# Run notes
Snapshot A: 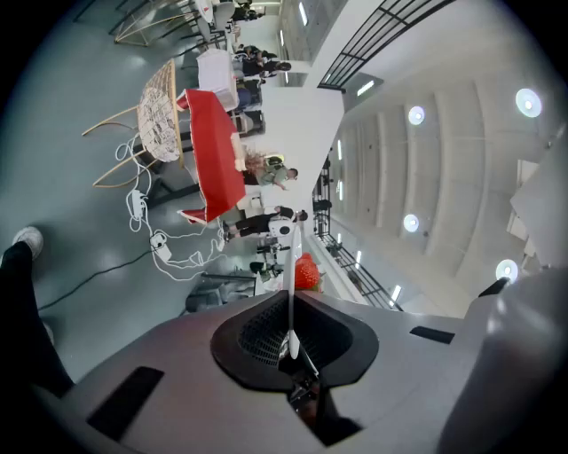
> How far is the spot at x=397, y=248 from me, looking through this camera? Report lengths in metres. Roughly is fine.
About 4.5 m.
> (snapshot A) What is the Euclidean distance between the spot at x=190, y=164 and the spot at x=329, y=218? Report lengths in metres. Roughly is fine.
About 5.9 m.
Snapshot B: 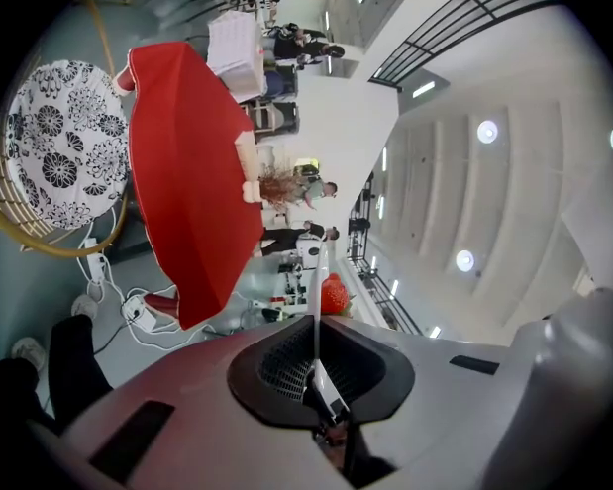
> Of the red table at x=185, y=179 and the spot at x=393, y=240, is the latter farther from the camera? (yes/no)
Yes.
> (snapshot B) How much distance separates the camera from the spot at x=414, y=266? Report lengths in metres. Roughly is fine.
About 5.1 m.
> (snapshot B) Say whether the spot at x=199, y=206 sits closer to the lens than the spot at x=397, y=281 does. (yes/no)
Yes.
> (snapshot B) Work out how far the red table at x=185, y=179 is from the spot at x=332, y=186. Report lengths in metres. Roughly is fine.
About 2.4 m.
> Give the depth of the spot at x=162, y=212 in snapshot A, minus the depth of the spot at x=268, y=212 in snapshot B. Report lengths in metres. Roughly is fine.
-2.2 m.
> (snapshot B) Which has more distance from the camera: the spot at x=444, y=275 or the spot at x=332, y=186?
The spot at x=444, y=275.
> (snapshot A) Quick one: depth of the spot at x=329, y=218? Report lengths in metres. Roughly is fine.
About 6.3 m.
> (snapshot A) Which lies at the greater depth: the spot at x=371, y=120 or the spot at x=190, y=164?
The spot at x=371, y=120.
